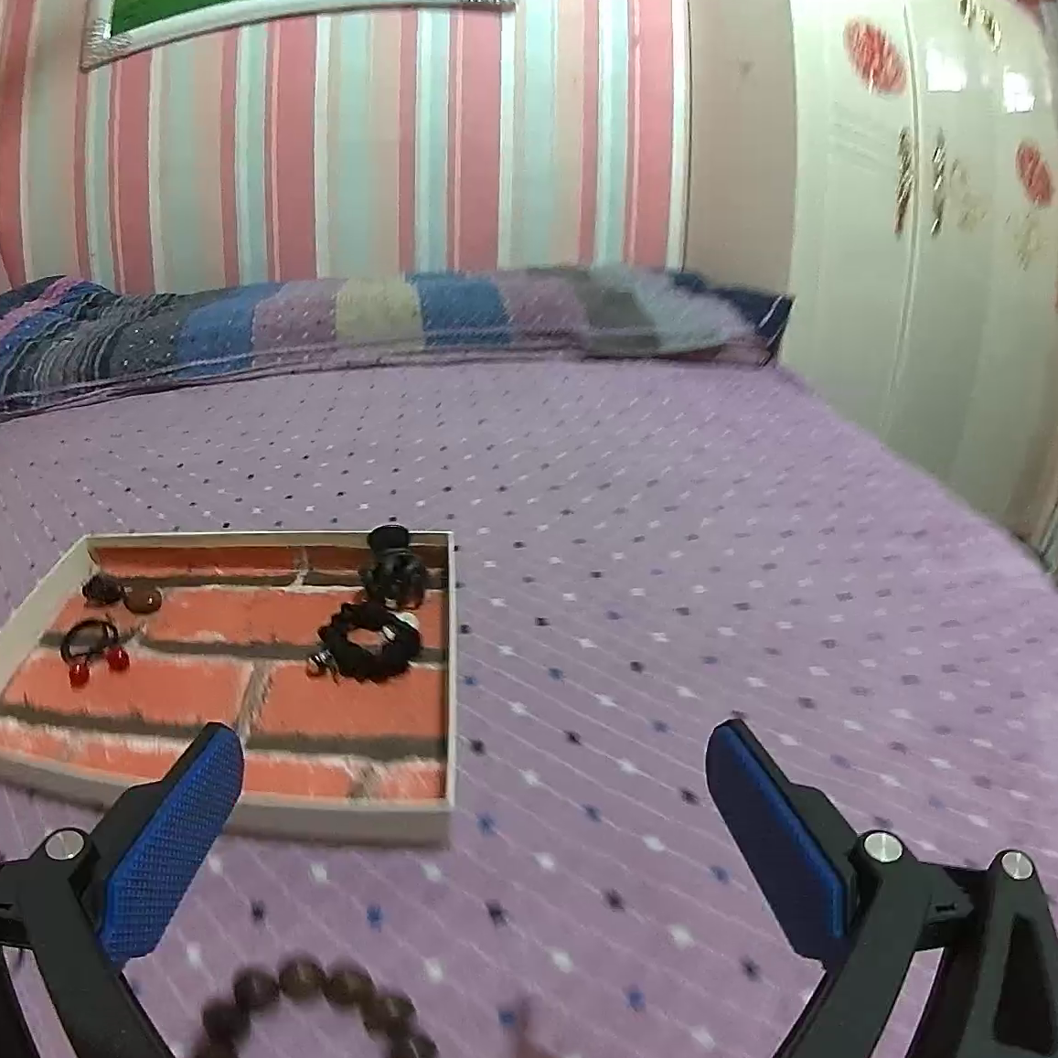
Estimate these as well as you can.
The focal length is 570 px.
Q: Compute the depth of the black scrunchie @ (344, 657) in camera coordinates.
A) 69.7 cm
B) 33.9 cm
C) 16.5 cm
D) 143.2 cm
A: B) 33.9 cm
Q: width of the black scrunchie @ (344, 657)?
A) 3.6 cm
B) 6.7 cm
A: B) 6.7 cm
